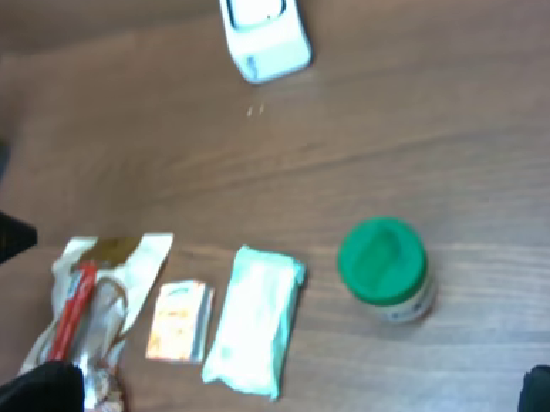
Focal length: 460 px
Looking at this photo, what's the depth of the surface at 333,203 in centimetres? roughly 46.9 centimetres
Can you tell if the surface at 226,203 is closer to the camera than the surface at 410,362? no
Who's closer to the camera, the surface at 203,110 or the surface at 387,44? the surface at 387,44
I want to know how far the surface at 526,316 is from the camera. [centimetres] roughly 35.1 centimetres
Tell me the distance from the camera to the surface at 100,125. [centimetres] roughly 69.0 centimetres
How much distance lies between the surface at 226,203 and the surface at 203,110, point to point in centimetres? roughly 15.3 centimetres
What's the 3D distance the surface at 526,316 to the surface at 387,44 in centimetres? roughly 33.5 centimetres
